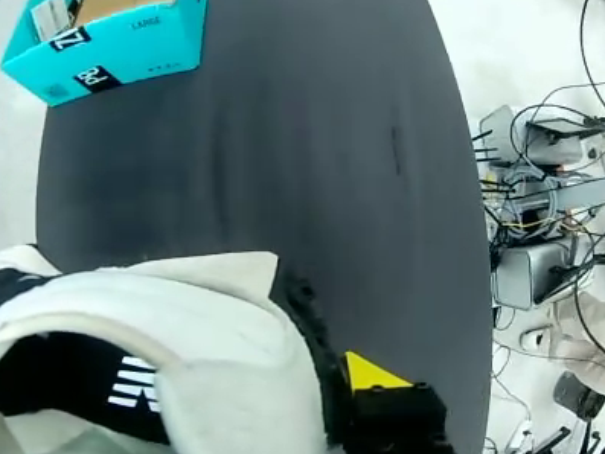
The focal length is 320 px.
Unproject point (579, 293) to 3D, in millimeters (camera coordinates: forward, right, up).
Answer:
(950, 1160, -269)

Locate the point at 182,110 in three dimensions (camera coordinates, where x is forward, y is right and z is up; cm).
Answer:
(41.8, -17.4, 16.8)

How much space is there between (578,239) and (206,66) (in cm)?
130.1

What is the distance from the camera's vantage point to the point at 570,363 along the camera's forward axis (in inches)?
36.85

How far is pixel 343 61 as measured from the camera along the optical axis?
1.453 feet

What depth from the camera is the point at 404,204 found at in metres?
0.431

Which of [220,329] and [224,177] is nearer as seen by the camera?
[220,329]

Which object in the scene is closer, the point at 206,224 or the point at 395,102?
the point at 206,224

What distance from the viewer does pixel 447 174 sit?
0.441m

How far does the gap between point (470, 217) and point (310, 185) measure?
0.246 meters

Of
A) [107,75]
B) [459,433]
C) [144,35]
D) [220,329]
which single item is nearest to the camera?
[220,329]

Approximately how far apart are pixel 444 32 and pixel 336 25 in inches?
50.51

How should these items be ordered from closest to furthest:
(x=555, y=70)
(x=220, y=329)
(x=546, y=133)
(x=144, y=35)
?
(x=220, y=329), (x=144, y=35), (x=546, y=133), (x=555, y=70)

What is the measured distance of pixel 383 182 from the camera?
43.1 cm

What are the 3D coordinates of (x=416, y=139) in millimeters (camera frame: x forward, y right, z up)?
(441, 167, 131)

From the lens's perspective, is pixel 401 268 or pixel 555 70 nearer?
pixel 401 268

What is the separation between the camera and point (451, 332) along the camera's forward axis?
0.423 m

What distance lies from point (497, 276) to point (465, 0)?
1.582 m

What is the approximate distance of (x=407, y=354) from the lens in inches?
16.34

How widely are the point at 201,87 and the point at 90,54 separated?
17.8 cm

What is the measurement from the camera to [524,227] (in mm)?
1036

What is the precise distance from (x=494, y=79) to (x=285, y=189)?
1.517 m

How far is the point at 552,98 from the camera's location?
134.9cm
